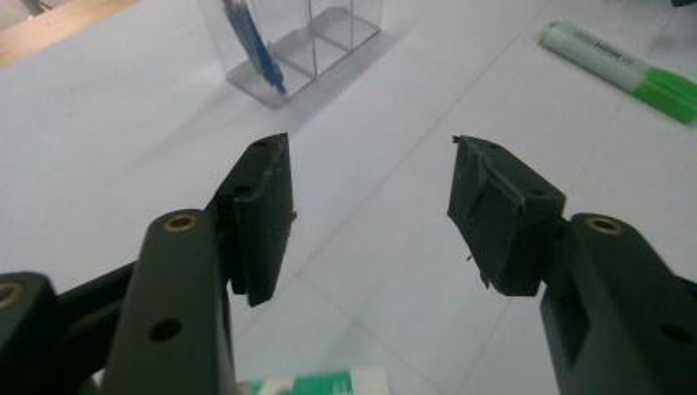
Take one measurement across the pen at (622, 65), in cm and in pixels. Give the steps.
Actual size ≈ 2.2 cm
Edge pixels: (614, 83), (629, 54)
Size in pixels = sqrt((629 - 614)^2 + (83 - 54)^2) = 33 px
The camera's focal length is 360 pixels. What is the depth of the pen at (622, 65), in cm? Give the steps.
Depth = focal length * actual size / size in pixels = 360 * 2.2 / 33 = 24.0 cm
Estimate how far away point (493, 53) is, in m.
0.282
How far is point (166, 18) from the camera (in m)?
0.316
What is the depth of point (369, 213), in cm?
20.5
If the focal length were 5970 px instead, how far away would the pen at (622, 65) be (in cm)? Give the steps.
Depth = focal length * actual size / size in pixels = 5970 * 2.2 / 33 = 398.0 cm
